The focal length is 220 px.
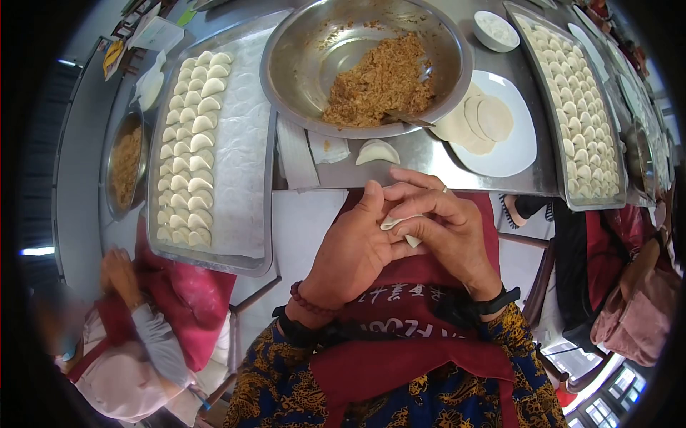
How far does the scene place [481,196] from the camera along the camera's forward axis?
402mm

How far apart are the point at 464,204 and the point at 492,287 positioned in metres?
0.115

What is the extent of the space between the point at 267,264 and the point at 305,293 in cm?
10.5

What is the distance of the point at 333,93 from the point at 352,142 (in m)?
0.084

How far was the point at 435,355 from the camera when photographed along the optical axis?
0.162 metres

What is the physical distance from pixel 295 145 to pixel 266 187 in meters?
0.072

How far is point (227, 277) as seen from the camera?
527mm

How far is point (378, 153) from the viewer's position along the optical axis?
0.956ft

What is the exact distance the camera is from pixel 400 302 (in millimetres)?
286

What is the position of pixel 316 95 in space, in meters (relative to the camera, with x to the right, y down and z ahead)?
(-0.059, -0.188, 0.304)

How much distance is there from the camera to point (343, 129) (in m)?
0.228

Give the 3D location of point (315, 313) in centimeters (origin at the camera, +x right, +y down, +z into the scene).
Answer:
(-4.1, 10.2, 20.9)

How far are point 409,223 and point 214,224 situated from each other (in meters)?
0.335

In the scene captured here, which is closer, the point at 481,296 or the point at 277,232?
the point at 481,296

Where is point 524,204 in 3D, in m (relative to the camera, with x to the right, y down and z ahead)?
(0.666, -0.047, 0.673)

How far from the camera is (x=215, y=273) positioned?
1.563ft

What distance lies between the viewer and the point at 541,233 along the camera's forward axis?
2.634ft

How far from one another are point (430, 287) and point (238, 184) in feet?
1.143

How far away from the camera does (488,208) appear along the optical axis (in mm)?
394
